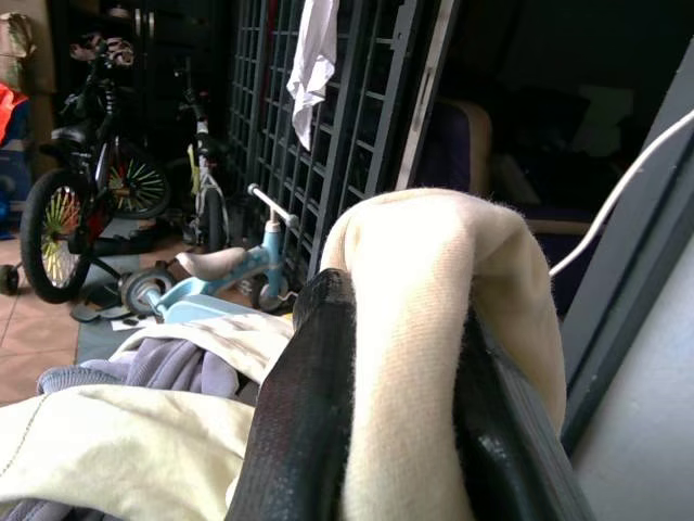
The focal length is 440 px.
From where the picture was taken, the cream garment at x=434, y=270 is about 6.2 centimeters away.
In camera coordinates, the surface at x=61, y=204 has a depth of 143.4 centimeters.
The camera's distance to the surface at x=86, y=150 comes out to 152.2 centimeters.
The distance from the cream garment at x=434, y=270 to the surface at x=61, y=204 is 167.0 centimeters.
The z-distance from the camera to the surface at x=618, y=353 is 64.7 centimeters.
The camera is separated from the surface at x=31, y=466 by 19.9 centimeters.
